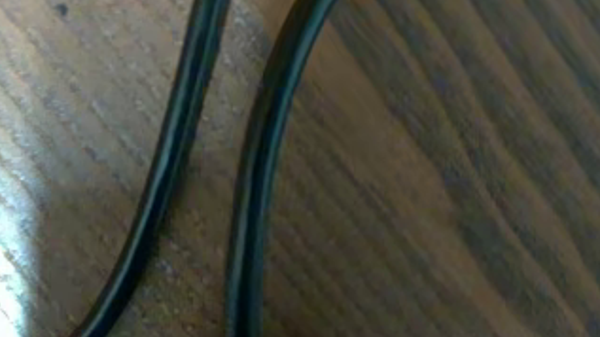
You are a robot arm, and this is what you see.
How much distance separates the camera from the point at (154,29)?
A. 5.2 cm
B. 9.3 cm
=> B
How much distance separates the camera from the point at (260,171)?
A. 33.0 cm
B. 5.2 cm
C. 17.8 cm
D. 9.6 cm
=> D
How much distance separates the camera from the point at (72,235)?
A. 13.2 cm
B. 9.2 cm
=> B
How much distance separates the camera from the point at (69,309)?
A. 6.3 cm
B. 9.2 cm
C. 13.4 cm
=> B
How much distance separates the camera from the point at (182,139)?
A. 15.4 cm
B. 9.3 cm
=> B
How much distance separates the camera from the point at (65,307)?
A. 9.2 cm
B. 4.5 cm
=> A
